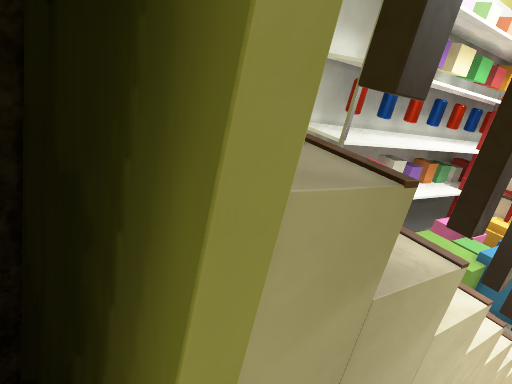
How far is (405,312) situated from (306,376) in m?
0.190

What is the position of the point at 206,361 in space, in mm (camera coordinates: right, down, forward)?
(-29, 100, 217)

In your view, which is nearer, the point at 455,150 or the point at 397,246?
the point at 397,246

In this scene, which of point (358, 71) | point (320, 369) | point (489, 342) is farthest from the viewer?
point (358, 71)

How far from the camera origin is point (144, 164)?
235 mm

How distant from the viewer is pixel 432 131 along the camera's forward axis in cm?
394.4

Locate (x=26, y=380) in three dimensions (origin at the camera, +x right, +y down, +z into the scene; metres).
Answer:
(-0.526, 0.432, 0.842)

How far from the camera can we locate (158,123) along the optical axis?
0.216 metres

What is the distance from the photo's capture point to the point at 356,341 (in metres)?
0.464

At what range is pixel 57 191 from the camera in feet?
1.538

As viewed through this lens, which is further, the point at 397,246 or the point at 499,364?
the point at 499,364

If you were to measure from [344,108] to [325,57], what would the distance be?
2.949m

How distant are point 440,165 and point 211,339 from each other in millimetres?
4222

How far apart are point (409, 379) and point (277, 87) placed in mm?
699

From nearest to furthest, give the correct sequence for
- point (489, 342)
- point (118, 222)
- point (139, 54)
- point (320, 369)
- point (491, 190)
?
point (139, 54)
point (118, 222)
point (491, 190)
point (320, 369)
point (489, 342)

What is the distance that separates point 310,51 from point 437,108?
12.611ft

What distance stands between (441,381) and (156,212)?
2.919ft

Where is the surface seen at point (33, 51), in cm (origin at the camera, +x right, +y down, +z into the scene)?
(-35.5, -22.4, 58.6)

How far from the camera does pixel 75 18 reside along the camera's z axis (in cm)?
36.4

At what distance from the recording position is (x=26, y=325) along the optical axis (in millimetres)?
802

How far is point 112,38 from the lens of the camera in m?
0.276

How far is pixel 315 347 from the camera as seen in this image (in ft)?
1.323
